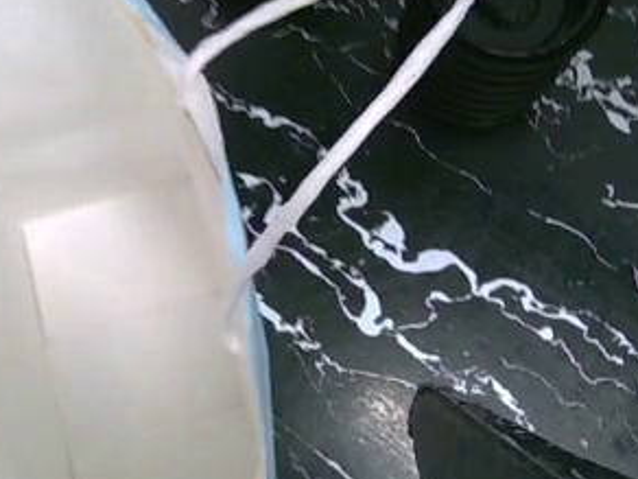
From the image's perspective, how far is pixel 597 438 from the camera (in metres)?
0.47

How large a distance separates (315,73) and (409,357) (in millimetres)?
175

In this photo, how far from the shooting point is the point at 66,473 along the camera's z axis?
1.500 ft

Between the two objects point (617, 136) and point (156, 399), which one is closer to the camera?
point (156, 399)

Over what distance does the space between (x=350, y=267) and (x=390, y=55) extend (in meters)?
0.13

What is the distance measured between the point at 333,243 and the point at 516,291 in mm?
102

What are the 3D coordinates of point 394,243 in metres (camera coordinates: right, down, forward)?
(0.041, 0.003, 0.491)

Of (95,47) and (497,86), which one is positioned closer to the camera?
(95,47)

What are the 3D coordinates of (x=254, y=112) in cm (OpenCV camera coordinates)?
(-3.9, -7.5, 51.1)

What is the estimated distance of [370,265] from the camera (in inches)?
19.22

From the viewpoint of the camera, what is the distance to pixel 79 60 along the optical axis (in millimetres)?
307

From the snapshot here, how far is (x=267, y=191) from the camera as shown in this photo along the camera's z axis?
49.9 cm

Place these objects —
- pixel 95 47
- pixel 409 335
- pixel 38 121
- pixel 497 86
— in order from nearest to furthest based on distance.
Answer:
pixel 95 47
pixel 38 121
pixel 497 86
pixel 409 335

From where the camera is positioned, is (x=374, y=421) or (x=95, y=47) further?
(x=374, y=421)

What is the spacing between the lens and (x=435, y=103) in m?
0.48

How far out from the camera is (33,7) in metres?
0.27

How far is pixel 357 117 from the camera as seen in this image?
50.9 cm

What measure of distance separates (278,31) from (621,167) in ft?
0.68

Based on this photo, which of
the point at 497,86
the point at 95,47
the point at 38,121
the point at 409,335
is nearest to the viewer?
the point at 95,47

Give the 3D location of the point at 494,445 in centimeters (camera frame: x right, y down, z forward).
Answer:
(2.3, 2.8, 11.7)

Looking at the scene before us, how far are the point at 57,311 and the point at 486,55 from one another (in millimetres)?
269

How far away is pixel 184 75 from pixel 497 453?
152 millimetres

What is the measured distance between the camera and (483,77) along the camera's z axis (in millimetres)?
437
